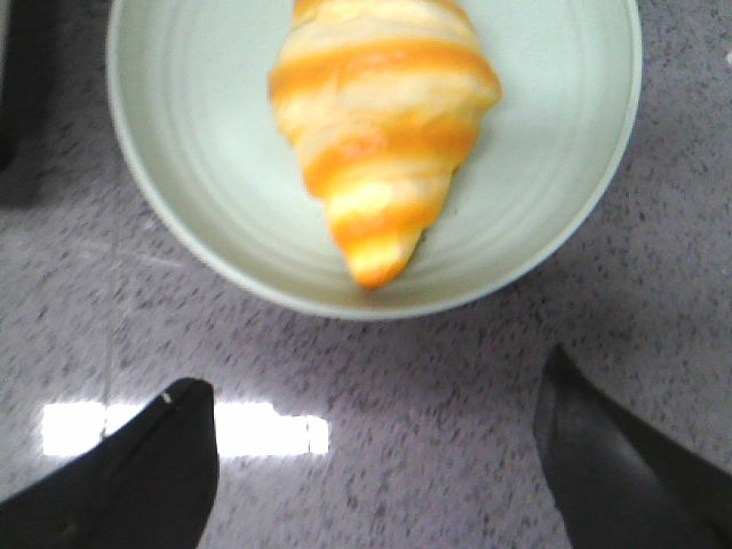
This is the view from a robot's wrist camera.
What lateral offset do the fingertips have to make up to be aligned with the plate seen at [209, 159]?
Left: 2.6 in.
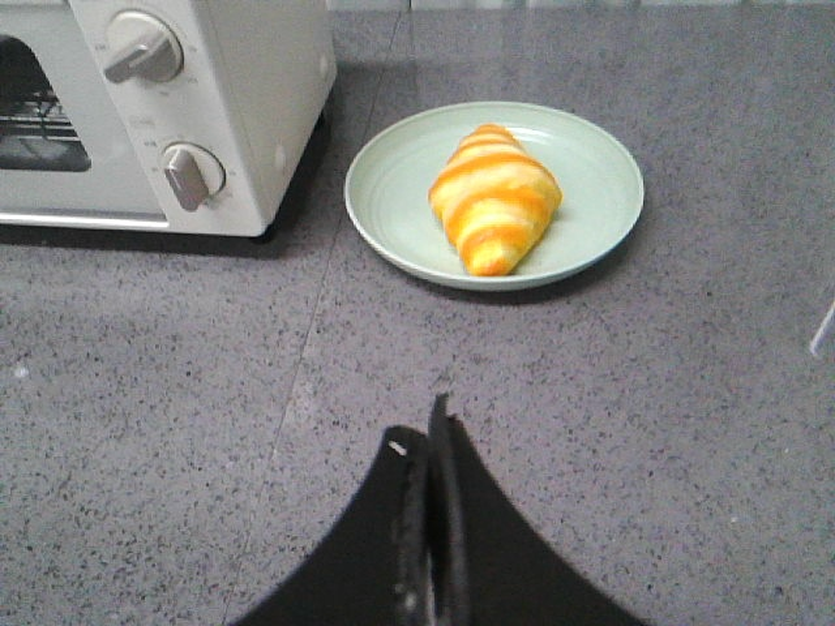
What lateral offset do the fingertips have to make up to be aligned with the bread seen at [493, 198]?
Right: 1.7 in.
